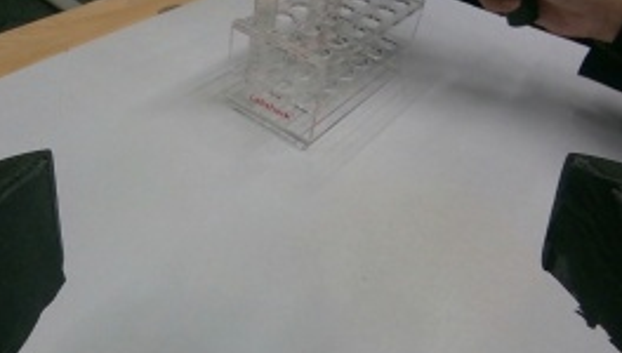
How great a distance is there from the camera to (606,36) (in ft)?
1.301

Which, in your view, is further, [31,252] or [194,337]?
[194,337]

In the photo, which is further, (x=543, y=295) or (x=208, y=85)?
(x=208, y=85)

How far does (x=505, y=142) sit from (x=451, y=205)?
9.9 cm

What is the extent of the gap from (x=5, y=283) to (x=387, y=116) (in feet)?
1.227

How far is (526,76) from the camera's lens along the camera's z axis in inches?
19.99

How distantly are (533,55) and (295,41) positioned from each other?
30.6cm

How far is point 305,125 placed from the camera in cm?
36.8

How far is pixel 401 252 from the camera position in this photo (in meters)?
0.322

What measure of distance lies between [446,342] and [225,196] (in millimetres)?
155

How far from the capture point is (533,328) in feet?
0.982

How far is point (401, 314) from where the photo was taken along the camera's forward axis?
29.1 cm

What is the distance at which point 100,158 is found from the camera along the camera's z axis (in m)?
0.335

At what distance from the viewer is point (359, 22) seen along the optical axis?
388 mm

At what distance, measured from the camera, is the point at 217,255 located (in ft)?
0.972

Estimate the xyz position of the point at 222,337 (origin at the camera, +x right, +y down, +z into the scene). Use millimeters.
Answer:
(-45, 82, 260)

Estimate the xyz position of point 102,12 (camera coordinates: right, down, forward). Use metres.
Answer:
(-0.221, -0.174, 0.514)

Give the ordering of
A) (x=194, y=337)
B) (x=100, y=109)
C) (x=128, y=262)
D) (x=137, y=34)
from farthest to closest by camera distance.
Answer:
(x=137, y=34), (x=100, y=109), (x=128, y=262), (x=194, y=337)

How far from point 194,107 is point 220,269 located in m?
0.155

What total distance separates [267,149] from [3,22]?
5.271ft

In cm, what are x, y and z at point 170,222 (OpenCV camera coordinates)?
(-8.6, 2.8, 30.7)

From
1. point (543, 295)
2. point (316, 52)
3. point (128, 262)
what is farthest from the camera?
point (316, 52)

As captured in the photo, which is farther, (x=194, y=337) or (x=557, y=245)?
(x=194, y=337)
